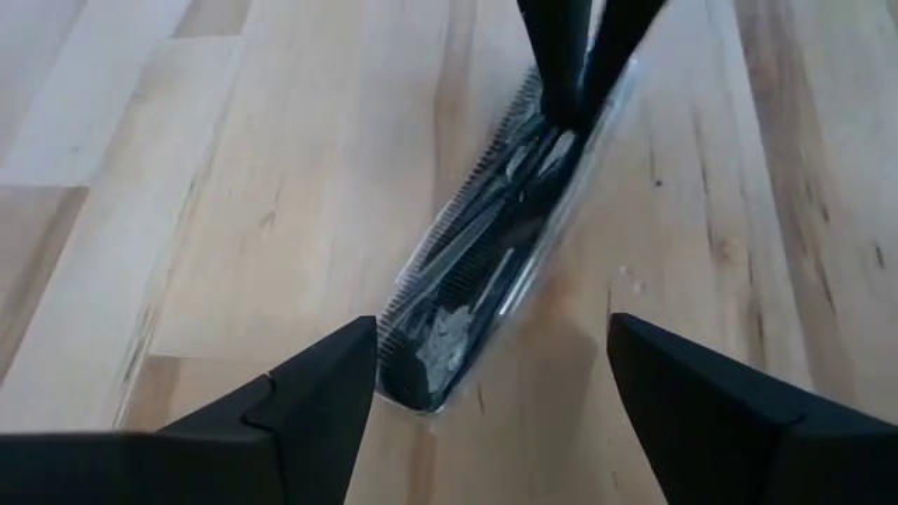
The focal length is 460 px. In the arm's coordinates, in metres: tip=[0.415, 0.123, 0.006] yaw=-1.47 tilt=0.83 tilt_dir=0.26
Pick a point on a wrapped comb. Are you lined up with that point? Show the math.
Wrapped comb: pixel (484, 253)
Where the gripper would land if lowered vertically: (502, 337)
Offset right in the image: about -0.004 m
Offset up in the image: about 0.023 m
Image right, in the arm's axes = (cos(yaw), sin(yaw)) = (cos(-1.47), sin(-1.47)) = (0.101, -0.995)
Image up, in the arm's axes = (-sin(yaw), cos(yaw)) = (0.995, 0.101)
Move = offset right * image right + offset up * image up = -0.004 * (0.101, -0.995) + 0.023 * (0.995, 0.101) = (0.022, 0.006) m
Goal = tip + move = (0.415, 0.123) + (0.022, 0.006) = (0.437, 0.129) m
Length of the move = sqrt(0.022^2 + 0.006^2) = 0.023 m
Lined up (within 0.02 m)? 0.023 >= 0.02, so no
